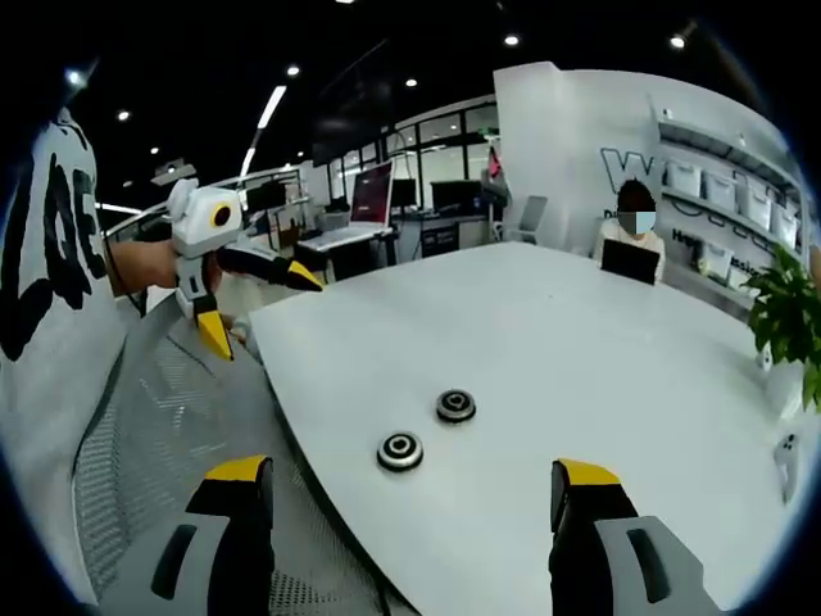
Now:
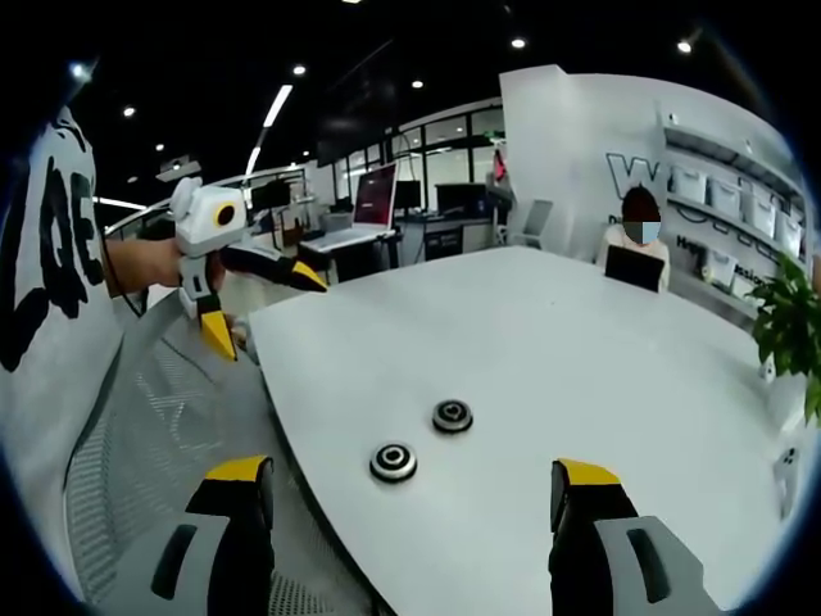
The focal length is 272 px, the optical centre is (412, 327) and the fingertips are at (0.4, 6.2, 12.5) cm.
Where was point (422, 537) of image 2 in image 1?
[430, 524]
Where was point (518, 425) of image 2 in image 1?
[520, 414]
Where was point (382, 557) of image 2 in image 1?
[392, 546]
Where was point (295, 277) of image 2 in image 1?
[291, 277]
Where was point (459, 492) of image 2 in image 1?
[465, 479]
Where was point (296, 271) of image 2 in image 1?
[292, 271]
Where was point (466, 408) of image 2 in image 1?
[469, 398]
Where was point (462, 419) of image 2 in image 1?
[465, 408]
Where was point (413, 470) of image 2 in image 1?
[419, 459]
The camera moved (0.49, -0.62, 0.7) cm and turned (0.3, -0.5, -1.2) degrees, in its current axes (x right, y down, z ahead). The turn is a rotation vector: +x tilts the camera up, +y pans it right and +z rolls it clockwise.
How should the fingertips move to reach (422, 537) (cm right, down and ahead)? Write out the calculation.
Match in image 1: (430, 524)
Lens distortion: too large to triangulate
Estimated depth ≈ 17.4 cm
Right of the camera ≈ 0.8 cm
Down from the camera ≈ 17.1 cm
From the fingertips = (right, down, depth) − fingertips = (0.8, 17.1, 17.4) − (0.4, 6.2, 12.5) = (0.4, 10.9, 4.9) cm
If I closed now, would that point be between the fingertips? no
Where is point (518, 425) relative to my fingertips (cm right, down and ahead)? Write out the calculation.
Match in image 1: (520, 414)
Lens distortion: small
Corrected for the turn = (520, 414) rotated by (-0.3, 0.5, 1.2) degrees = (521, 418)
Parallax in y = 418 − 425 = -7 px, too small to triangulate
Estimated depth ≈ 27.8 cm
Right of the camera ≈ 12.0 cm
Down from the camera ≈ 11.1 cm
From the fingertips = (right, down, depth) − fingertips = (12.0, 11.1, 27.8) − (0.4, 6.2, 12.5) = (11.6, 4.9, 15.3) cm
If I closed now, would that point be between the fingertips? no
